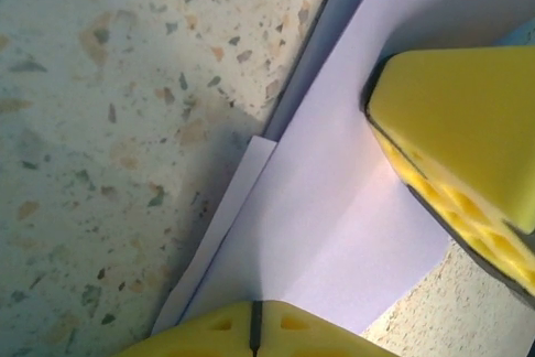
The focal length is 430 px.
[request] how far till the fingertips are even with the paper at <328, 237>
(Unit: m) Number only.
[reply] 0.018
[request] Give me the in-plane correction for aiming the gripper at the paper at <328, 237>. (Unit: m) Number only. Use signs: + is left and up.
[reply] [-0.018, +0.010]
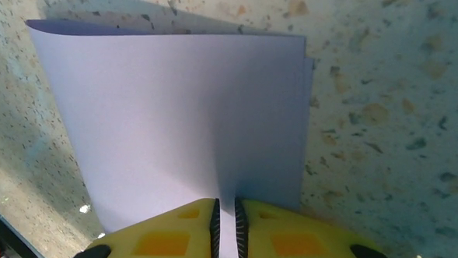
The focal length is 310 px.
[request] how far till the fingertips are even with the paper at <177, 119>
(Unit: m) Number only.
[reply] 0.007
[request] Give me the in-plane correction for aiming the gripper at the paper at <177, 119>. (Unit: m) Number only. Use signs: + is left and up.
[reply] [+0.015, +0.029]
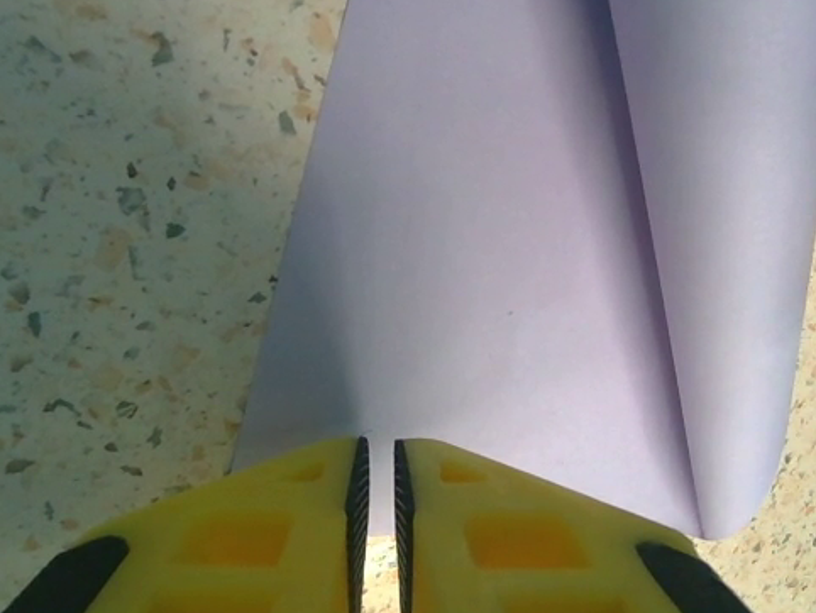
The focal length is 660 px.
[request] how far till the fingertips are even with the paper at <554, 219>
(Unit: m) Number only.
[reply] 0.027
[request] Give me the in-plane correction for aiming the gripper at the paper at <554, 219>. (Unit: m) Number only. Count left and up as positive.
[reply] [-0.027, +0.026]
